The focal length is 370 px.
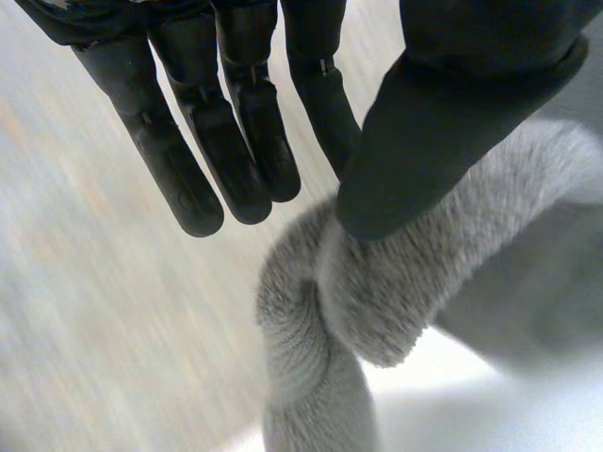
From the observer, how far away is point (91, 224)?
20.92 inches

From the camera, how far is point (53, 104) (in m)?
0.523

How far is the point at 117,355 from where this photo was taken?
53.2cm

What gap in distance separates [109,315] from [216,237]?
0.618ft

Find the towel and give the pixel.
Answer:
[377, 310]

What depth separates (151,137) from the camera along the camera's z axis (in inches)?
4.72

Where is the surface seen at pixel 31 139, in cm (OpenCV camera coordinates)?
(-38.1, -12.6, 51.5)

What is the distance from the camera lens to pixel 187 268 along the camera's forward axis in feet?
1.839

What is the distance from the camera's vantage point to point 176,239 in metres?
0.558

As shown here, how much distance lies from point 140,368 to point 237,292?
0.177 metres

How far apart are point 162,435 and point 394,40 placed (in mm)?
755

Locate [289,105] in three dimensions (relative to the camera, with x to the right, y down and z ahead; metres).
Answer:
(-0.021, -0.206, 0.617)

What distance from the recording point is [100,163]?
53.7 cm

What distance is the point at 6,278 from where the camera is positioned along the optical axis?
0.504 meters

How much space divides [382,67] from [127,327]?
23.58 inches
